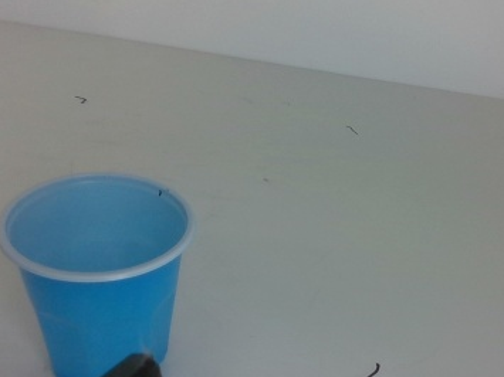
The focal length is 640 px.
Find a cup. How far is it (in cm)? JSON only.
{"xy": [94, 233], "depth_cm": 29.4}
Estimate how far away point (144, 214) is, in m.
0.288
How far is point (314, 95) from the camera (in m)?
0.570
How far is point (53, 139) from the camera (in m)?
0.437
